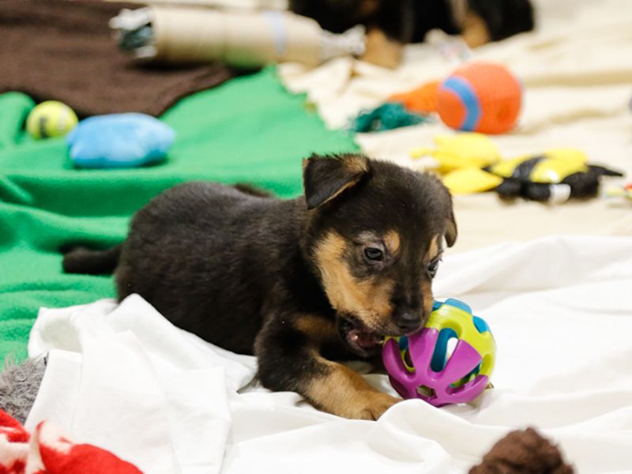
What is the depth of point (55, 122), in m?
3.55
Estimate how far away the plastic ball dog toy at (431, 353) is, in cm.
176.0
